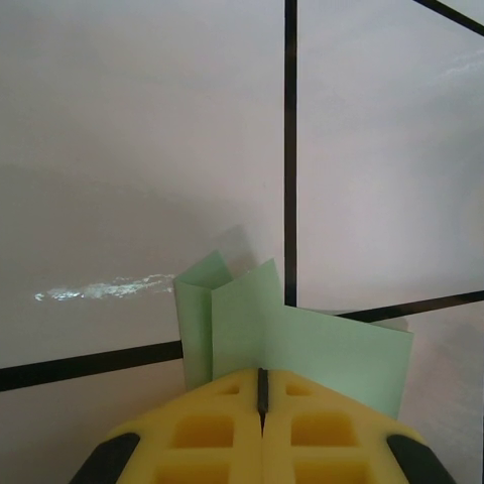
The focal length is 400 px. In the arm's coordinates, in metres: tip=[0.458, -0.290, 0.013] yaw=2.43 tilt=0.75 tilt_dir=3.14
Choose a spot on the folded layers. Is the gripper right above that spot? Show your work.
Folded layers: pixel (311, 339)
Spot straight below the gripper: (255, 385)
Offset right in the picture ≈ 0.017 m
Offset up in the picture ≈ 0.009 m
Picture right, in the arm's axes = (cos(yaw), sin(yaw)) = (cos(2.43), sin(2.43)) = (-0.757, 0.653)
Picture up, in the arm's axes = (-sin(yaw), cos(yaw)) = (-0.653, -0.757)
Move = offset right × picture right + offset up × picture up = 0.017 × (-0.757, 0.653) + 0.009 × (-0.653, -0.757) = (-0.019, 0.004) m
Target = tip + move = (0.458, -0.290) + (-0.019, 0.004) = (0.439, -0.286) m
Distance to move = √((-0.019)² + 0.004²) = 0.019 m
Lined up (within 0.02 m)? 0.019 < 0.02, so yes
